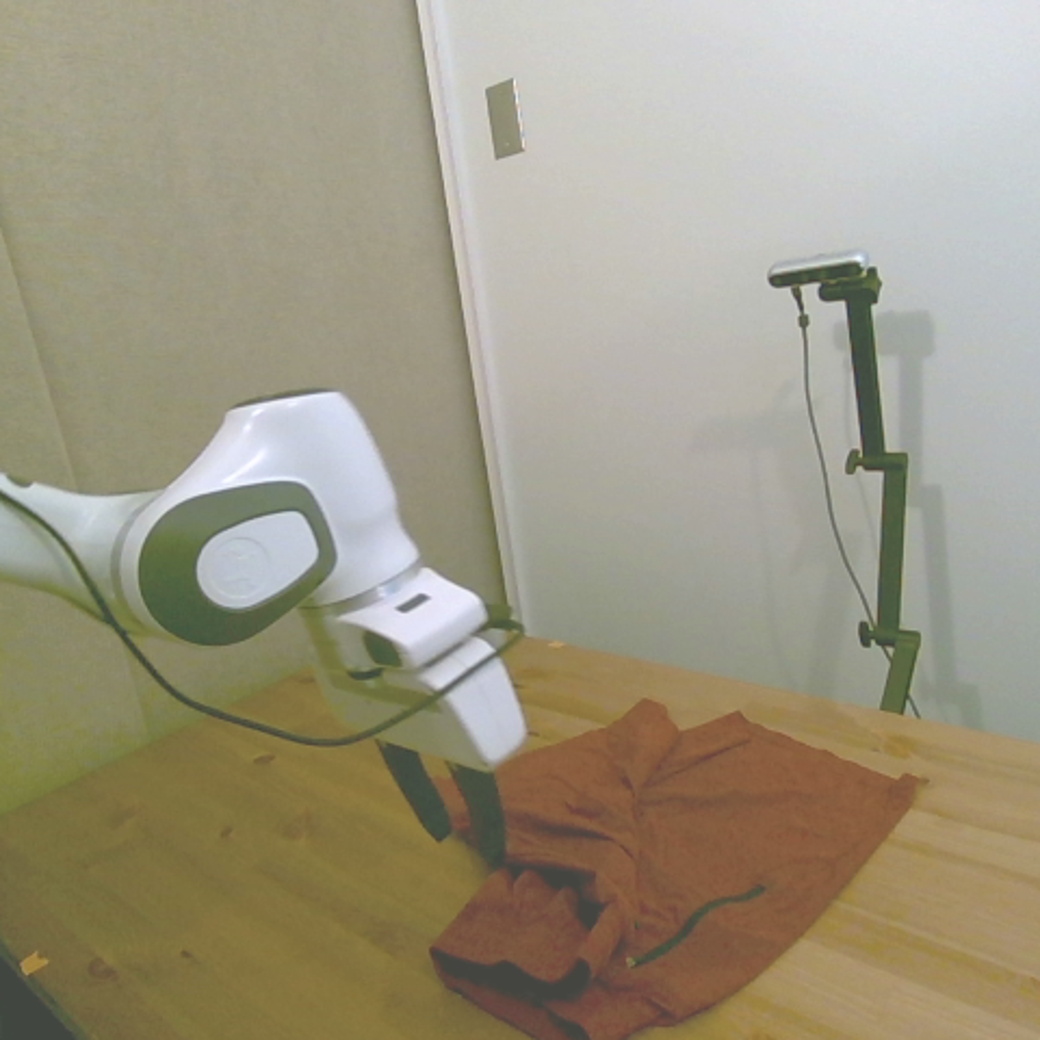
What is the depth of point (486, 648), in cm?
52.2
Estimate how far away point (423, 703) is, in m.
0.543
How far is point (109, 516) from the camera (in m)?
0.521
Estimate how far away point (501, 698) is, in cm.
51.8
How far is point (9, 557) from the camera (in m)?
0.494
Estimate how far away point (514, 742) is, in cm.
52.1
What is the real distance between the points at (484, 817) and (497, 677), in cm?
12.1
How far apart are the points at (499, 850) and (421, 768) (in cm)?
8.4
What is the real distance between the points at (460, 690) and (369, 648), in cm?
6.5
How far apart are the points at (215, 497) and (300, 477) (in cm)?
5.2
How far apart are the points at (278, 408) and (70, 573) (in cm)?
16.7
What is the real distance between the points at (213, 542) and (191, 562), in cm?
1.5
